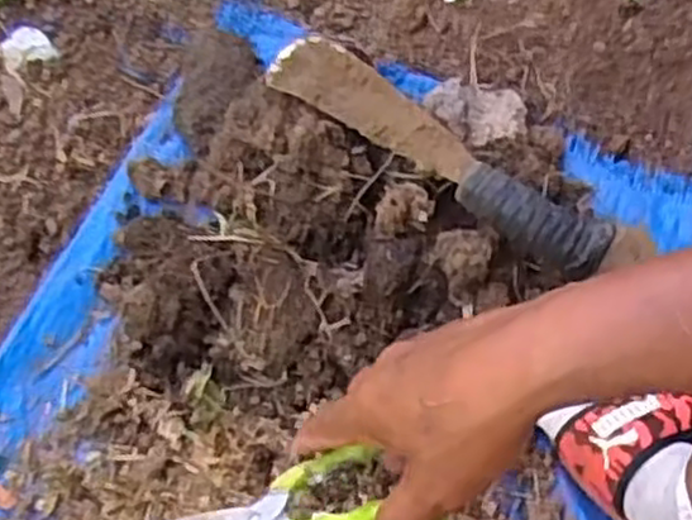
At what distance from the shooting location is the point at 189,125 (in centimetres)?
76.5

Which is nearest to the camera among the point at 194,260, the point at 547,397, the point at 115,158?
the point at 547,397

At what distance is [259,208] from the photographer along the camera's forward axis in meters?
0.642

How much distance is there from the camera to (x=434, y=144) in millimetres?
635

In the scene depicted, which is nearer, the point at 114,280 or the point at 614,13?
the point at 114,280

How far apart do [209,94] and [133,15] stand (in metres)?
0.139

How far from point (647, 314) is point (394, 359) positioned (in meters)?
0.125

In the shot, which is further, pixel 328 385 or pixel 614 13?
pixel 614 13

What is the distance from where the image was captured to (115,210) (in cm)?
75.4

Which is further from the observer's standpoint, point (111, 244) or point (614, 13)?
point (614, 13)

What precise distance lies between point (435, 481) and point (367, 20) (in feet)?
1.819

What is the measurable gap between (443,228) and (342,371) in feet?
0.407

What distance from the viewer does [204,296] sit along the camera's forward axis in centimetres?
68.7

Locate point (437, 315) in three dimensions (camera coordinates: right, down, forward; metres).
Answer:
(0.066, 0.040, 0.654)

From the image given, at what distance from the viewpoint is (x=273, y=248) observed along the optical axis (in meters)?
0.648

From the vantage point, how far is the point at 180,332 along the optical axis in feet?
2.215

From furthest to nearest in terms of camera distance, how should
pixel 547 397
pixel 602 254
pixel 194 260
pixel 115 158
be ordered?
pixel 115 158
pixel 194 260
pixel 602 254
pixel 547 397

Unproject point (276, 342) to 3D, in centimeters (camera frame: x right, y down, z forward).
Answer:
(-4.6, 5.7, 65.1)

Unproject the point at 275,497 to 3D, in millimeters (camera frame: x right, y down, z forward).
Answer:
(-34, 118, 470)

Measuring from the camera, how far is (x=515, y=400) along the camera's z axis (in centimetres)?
35.8

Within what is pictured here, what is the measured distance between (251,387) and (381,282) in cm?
12.4

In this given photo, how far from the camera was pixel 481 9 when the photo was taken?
0.850 m

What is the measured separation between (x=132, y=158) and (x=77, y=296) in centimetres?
12.2
